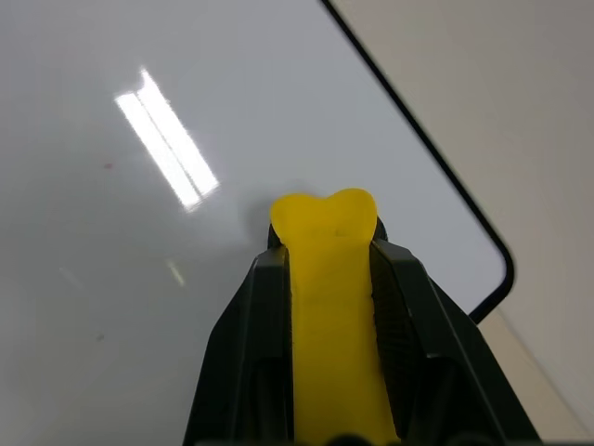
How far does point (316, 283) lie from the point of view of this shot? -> 9.2 centimeters
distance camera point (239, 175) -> 13.1 centimeters
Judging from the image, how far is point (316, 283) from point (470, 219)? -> 7.7 centimeters
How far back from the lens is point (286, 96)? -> 13.8 centimeters
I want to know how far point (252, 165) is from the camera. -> 13.3 centimeters
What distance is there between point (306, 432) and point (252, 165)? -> 8.8 centimeters
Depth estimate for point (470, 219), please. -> 13.6 centimeters
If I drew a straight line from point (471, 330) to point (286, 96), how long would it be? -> 10.5 centimeters
